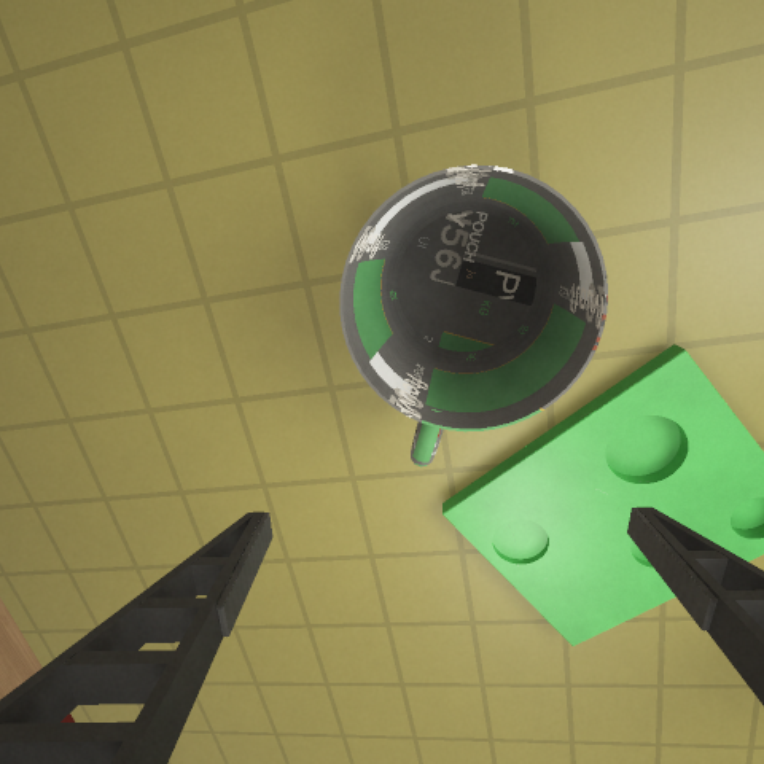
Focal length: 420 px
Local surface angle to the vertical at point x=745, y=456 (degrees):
90 deg
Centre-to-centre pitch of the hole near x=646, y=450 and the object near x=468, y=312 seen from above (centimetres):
12.6 cm
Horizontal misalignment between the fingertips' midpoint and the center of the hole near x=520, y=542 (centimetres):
11.6 cm
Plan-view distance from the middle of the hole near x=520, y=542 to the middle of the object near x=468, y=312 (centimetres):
15.1 cm
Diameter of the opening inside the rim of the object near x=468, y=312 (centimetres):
8.4 cm
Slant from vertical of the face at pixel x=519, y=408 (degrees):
1 deg
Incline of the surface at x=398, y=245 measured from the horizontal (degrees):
79 deg
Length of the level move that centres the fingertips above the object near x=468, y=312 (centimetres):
3.8 cm
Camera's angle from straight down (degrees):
22 deg
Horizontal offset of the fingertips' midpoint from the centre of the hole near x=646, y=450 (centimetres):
10.9 cm
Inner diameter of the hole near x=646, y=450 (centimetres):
4.0 cm
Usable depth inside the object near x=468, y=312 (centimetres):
7.8 cm
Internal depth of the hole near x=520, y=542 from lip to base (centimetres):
0.4 cm
